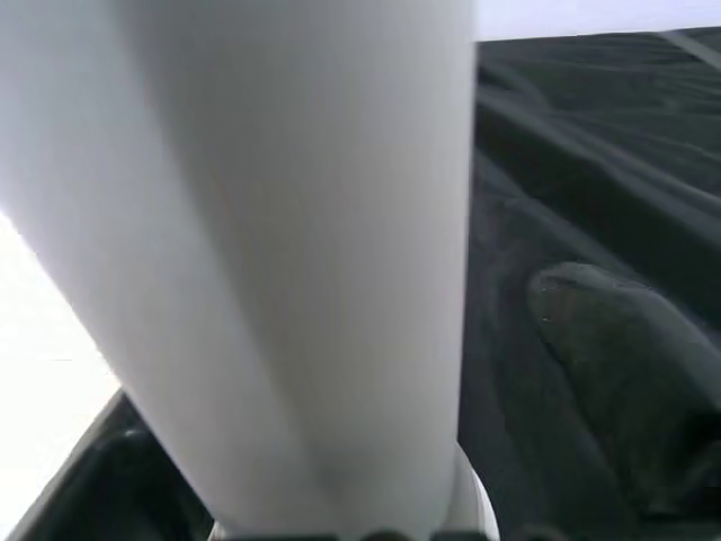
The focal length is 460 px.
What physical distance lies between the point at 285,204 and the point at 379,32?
19 mm

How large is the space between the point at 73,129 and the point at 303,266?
2.6 cm

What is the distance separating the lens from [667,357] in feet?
0.214

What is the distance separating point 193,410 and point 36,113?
0.043 meters

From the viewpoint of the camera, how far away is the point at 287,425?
0.067 meters

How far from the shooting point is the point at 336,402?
0.065 m

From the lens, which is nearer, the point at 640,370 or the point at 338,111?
the point at 338,111

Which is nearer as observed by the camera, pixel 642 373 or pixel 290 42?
pixel 290 42

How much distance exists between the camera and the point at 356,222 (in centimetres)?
5.2

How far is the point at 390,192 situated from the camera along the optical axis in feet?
0.174

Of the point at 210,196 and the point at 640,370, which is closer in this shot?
the point at 210,196

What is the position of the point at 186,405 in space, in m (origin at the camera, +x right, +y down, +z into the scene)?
(-0.025, 0.020, 0.065)

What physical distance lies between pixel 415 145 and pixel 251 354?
0.033 metres

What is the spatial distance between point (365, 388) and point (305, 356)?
12mm

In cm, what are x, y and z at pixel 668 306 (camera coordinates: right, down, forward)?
(4.9, 0.6, 7.2)

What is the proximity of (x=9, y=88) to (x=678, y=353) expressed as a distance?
0.086 meters

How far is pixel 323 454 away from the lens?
7.1 cm

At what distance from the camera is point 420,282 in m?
0.062

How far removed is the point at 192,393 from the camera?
0.064 metres

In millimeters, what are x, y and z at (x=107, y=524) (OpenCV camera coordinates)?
(-34, 35, 61)

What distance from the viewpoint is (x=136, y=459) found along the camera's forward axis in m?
0.064
